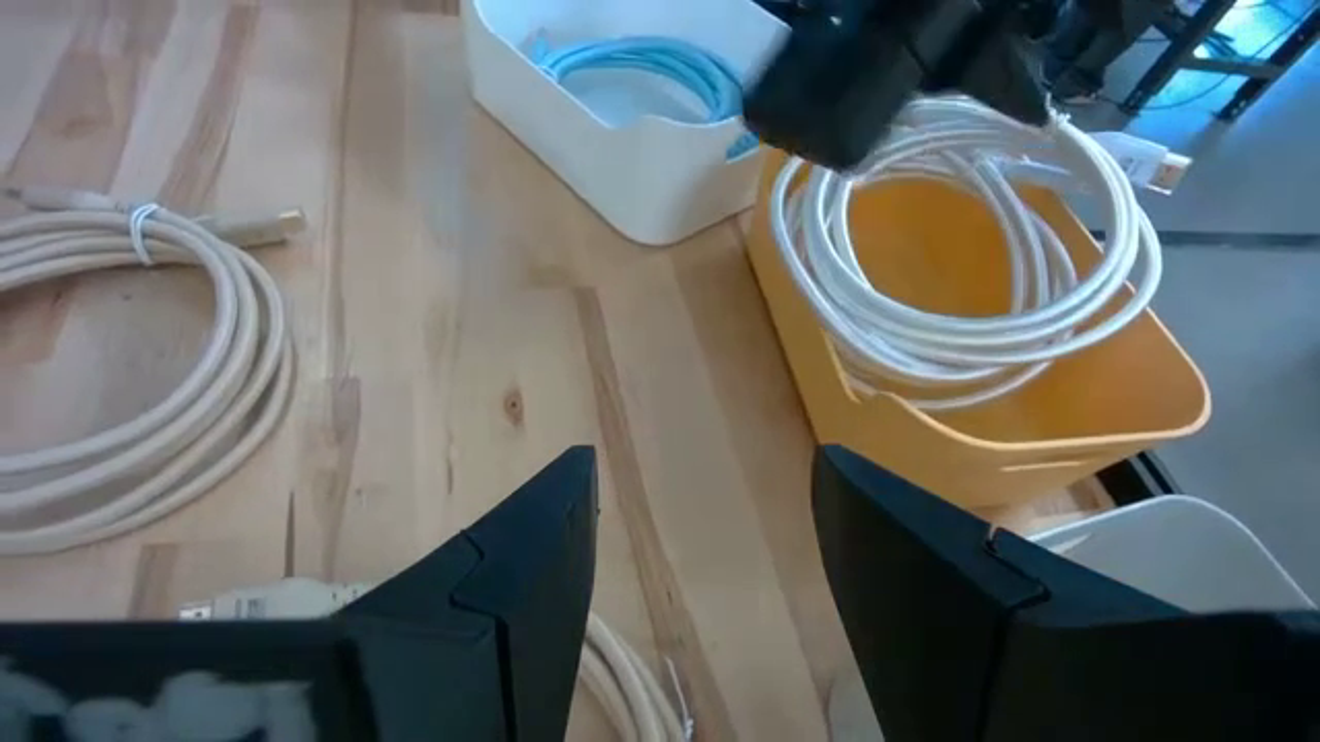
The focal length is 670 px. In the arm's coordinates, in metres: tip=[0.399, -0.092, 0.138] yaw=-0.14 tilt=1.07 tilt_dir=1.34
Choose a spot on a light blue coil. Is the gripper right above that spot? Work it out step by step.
Light blue coil: at (628, 75)
Spot straight below the gripper: (616, 711)
Error right in the picture ≈ -0.013 m
Error up in the picture ≈ 0.385 m
Picture right, in the arm's axes = (cos(yaw), sin(yaw)) = (cos(-0.14), sin(-0.14)) = (0.990, -0.140)
Picture up, in the arm's axes = (-sin(yaw), cos(yaw)) = (0.140, 0.990)
Move = error right · picture right + error up · picture up = -0.013 · (0.990, -0.140) + 0.385 · (0.140, 0.990) = (0.041, 0.383) m
New position = tip + move = (0.399, -0.092) + (0.041, 0.383) = (0.440, 0.291) m
Length of the move = √(0.041² + 0.383²) = 0.385 m
Lined up (within 0.02 m)? 0.385 ≥ 0.02, so no
